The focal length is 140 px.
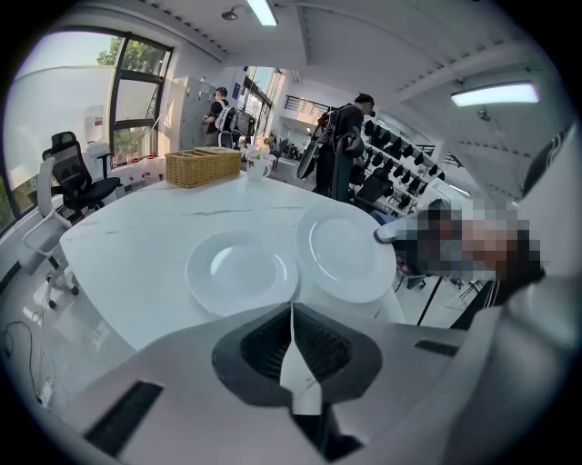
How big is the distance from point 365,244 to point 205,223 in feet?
0.950

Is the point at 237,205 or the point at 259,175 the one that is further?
the point at 259,175

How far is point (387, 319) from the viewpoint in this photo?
0.175 m

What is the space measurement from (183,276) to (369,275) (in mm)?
250

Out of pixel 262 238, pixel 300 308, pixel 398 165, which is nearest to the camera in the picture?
pixel 300 308

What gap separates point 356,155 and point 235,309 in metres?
0.979

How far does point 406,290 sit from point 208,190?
2.226 metres

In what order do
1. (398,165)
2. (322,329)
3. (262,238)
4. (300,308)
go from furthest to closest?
1. (398,165)
2. (262,238)
3. (300,308)
4. (322,329)

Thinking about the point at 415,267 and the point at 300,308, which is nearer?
the point at 300,308

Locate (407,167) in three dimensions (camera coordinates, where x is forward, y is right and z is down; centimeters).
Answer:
(185.9, 211.9, -119.0)

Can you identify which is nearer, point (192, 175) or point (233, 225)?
point (233, 225)

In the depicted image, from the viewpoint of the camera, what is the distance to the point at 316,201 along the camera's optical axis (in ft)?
1.841

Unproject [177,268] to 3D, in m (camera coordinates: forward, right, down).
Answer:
(0.157, -0.156, 0.049)

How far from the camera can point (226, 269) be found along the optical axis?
178 millimetres

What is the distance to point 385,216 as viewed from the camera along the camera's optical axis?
1.048 m

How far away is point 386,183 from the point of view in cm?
159.8

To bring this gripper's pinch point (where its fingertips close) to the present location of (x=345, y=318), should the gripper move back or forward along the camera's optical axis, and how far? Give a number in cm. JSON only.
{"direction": "back", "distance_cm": 3.6}

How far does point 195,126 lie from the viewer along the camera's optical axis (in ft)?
6.094

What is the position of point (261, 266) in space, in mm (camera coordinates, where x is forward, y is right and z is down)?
(200, -42, 50)

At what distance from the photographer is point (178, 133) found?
1.634m

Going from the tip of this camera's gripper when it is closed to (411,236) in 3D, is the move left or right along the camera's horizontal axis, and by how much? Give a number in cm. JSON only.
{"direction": "right", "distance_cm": 17.1}

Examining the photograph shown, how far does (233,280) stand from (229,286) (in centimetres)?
1.1

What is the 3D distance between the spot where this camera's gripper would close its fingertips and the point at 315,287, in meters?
0.100

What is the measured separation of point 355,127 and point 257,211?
31.59 inches

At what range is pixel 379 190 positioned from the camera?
1679 mm

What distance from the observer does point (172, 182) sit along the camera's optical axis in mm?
341

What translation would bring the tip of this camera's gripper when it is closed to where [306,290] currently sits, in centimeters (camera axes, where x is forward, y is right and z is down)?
(8.3, 1.6, 3.0)
